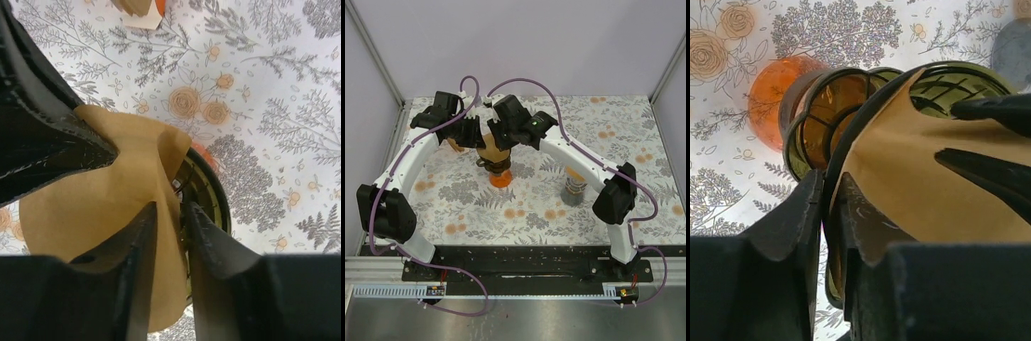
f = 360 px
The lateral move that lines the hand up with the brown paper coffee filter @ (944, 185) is 4.8 cm right.
